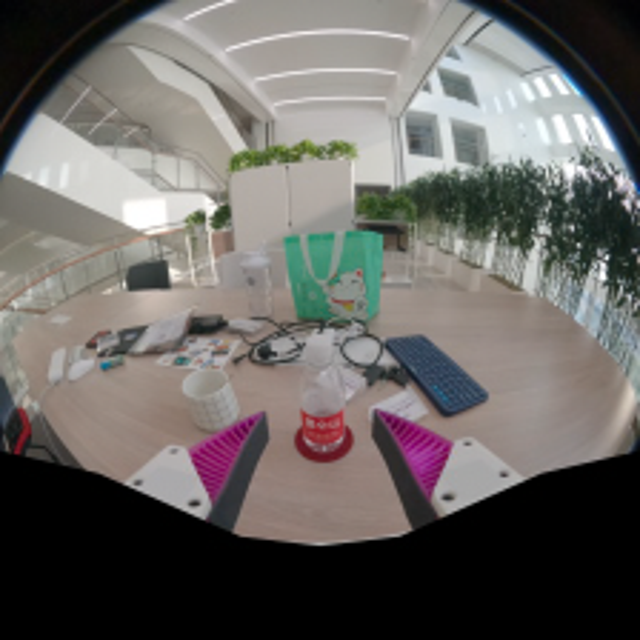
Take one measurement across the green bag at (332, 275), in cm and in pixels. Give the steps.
Real size ~ 22.1 cm
Endpoints: (332, 235), (332, 315)
Size in pixels = 315 - 235 = 80 px
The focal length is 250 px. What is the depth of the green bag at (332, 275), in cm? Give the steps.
Distance = focal length * real size / size in pixels = 250 * 22.1 / 80 = 69.1 cm
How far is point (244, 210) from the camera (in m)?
2.85
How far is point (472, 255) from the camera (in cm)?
323.4
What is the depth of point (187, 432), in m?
0.35
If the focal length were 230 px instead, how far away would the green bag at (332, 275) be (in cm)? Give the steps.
Distance = focal length * real size / size in pixels = 230 * 22.1 / 80 = 63.5 cm
